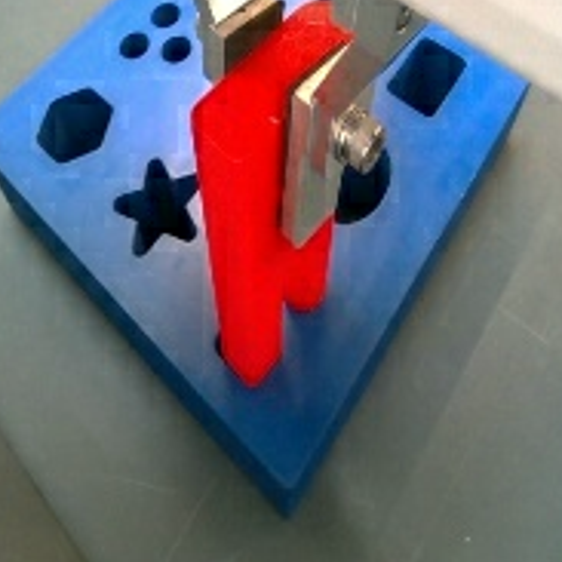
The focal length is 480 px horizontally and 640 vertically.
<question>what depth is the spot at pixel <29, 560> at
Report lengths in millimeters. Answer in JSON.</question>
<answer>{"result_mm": 196}</answer>
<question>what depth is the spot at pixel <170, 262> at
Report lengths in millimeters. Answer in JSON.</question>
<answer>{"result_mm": 224}</answer>
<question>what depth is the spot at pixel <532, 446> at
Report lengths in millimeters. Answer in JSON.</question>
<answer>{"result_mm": 242}</answer>
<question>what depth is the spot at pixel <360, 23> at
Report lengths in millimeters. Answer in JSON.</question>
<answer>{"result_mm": 101}</answer>
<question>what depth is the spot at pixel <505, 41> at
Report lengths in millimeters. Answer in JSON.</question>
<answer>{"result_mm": 65}</answer>
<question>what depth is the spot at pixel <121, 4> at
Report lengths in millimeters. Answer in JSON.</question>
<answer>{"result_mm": 297}</answer>
